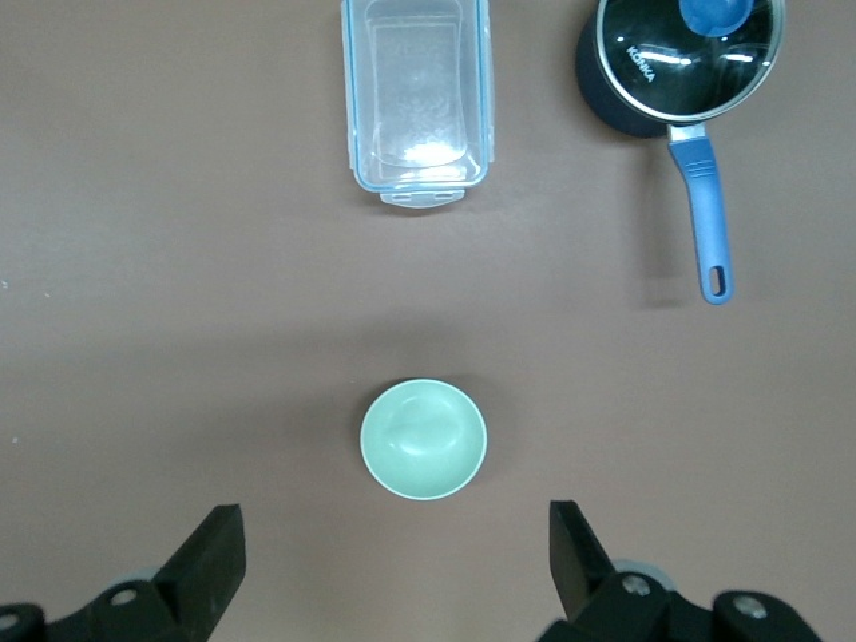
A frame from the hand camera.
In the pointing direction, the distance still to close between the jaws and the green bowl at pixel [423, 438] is 42.1 cm.
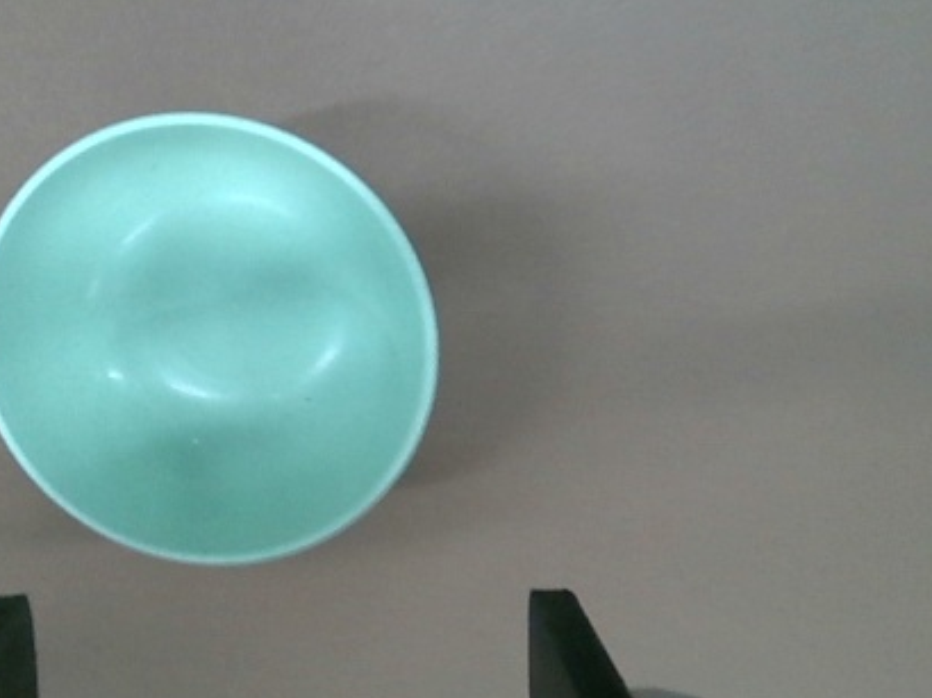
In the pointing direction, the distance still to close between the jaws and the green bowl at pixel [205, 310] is 12.9 cm.
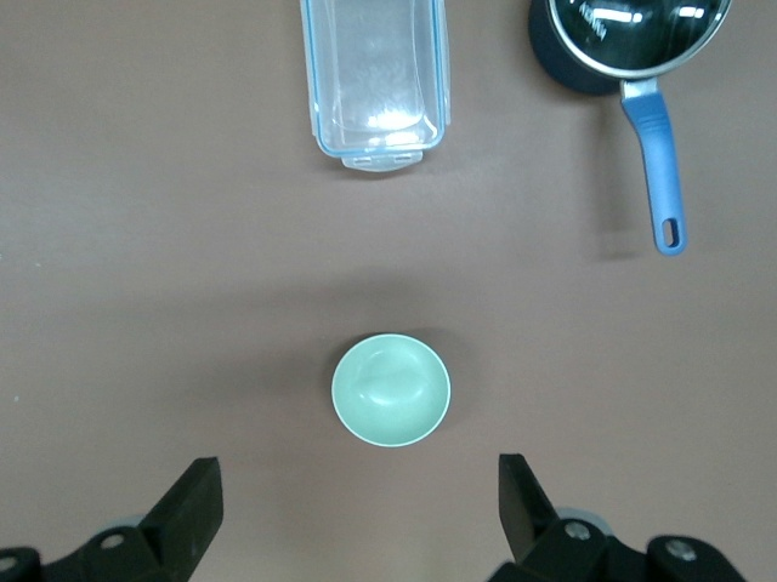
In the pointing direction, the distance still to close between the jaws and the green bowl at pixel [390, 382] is 40.1 cm.
